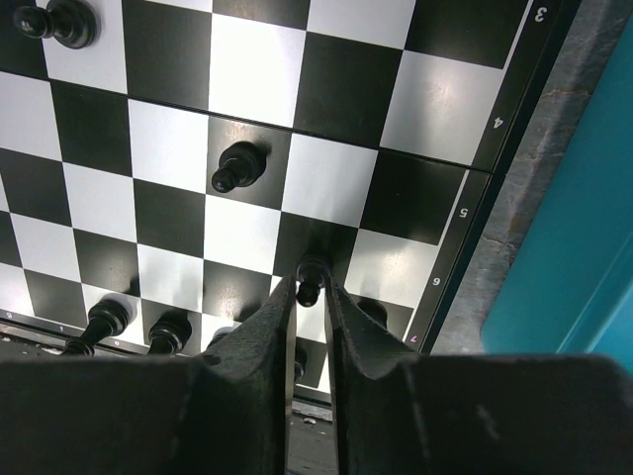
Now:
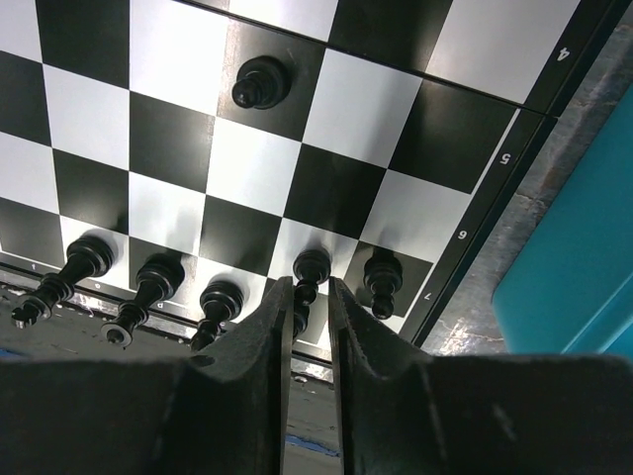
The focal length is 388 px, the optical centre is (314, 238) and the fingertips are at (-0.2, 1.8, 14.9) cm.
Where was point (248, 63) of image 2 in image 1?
[227, 151]
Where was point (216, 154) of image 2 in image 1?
[209, 225]
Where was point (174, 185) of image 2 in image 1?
[176, 253]
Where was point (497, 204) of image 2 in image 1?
[463, 252]
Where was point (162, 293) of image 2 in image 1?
[172, 348]
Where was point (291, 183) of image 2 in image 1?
[276, 246]
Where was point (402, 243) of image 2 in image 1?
[382, 292]
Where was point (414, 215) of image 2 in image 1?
[389, 267]
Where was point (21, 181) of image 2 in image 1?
[49, 257]
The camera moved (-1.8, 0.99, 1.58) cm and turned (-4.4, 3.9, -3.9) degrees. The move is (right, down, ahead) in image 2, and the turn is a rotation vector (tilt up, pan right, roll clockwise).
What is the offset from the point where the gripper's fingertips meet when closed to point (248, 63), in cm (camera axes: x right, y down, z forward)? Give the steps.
Match in image 1: (227, 151)
Lens distortion: small
Corrected for the turn = (227, 151) rotated by (4.4, -3.9, 3.9) degrees = (204, 110)
Shift in y = 110 - 63 = 47 px
Pixels from centre = 110 - 238 = -128 px
Depth = (focal length × move down - pixels from centre × move ahead) / shift = (388 × 0.99 - (-128) × 1.58) / 47 = (384.12 - (-202.24)) / 47 = 586.36 / 47 = 12.5 cm
Right of the camera = (x - centre x) × depth / focal length = (248 - 314) × 12.5 / 388 = -2.1 cm
Down from the camera = (y - centre y) × depth / focal length = (63 - 238) × 12.5 / 388 = -5.6 cm
Offset = (right, down, depth) - fingertips = (-2.1, -5.6, 12.5) - (-0.2, 1.8, 14.9) = (-1.9, -7.4, -2.4) cm
Between the fingers? no
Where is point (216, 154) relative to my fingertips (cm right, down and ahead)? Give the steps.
Match in image 1: (209, 225)
Lens distortion: small
Corrected for the turn = (209, 225) rotated by (4.4, -3.9, 3.9) degrees = (182, 186)
Shift in x = 182 - 216 = -34 px
Pixels from centre = 182 - 314 = -132 px
Depth = (focal length × move right - pixels from centre × move ahead) / shift = (388 × (-1.8) - (-132) × 1.58) / (-34) = (-698.4 - (-208.56)) / (-34) = -489.84 / (-34) = 14.4 cm
Right of the camera = (x - centre x) × depth / focal length = (216 - 314) × 14.4 / 388 = -3.6 cm
Down from the camera = (y - centre y) × depth / focal length = (154 - 238) × 14.4 / 388 = -3.1 cm
Offset = (right, down, depth) - fingertips = (-3.6, -3.1, 14.4) - (-0.2, 1.8, 14.9) = (-3.4, -4.9, -0.5) cm
Between the fingers? no
